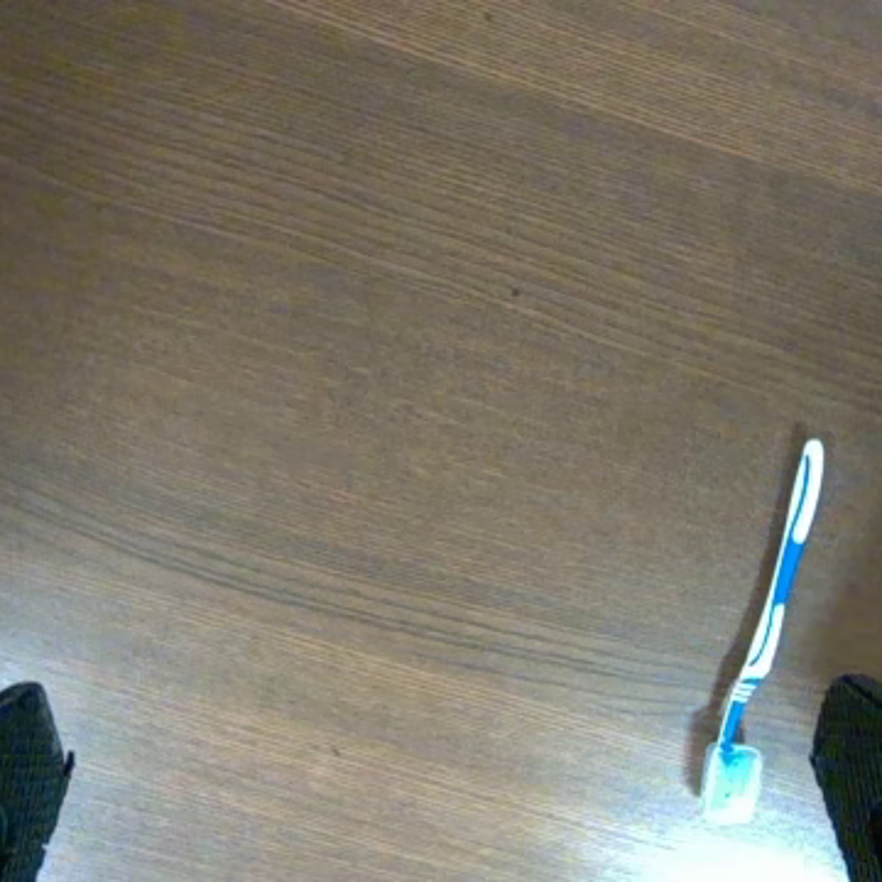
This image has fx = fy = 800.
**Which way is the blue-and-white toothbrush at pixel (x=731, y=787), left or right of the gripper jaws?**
right

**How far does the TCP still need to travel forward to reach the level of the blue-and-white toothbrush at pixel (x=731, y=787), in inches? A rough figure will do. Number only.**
8

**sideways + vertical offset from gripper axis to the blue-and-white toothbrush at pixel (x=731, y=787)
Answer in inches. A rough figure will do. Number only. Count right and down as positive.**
6, 10

